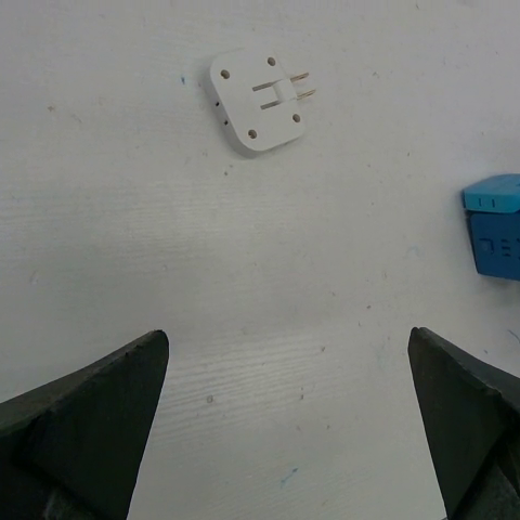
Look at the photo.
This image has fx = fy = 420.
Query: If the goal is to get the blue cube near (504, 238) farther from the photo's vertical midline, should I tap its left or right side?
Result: left
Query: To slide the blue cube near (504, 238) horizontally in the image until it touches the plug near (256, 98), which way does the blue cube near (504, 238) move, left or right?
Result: left
